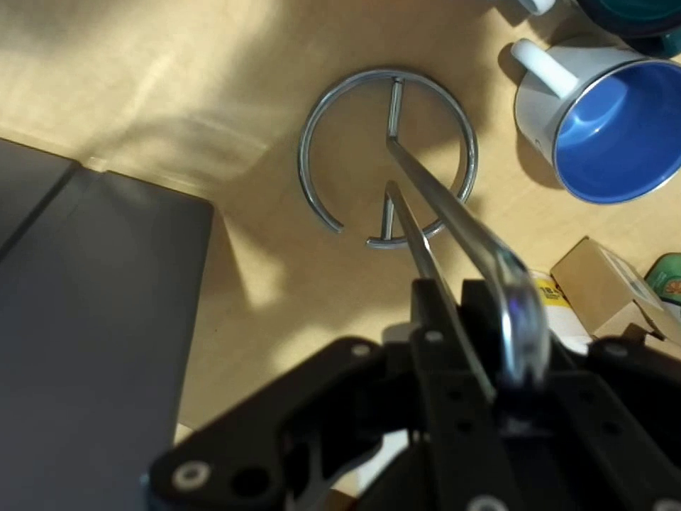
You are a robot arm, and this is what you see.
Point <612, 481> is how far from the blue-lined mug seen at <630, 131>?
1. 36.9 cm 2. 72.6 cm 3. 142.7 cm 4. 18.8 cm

1

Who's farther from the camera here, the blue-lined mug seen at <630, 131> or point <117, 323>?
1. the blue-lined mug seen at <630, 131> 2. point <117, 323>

1

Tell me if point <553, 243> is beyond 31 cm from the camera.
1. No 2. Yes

2

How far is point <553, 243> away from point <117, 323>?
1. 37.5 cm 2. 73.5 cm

1

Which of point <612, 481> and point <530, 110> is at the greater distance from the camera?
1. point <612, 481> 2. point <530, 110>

2

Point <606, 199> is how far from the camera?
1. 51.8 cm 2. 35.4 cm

2

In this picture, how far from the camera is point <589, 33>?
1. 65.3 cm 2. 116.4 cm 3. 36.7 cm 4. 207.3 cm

3

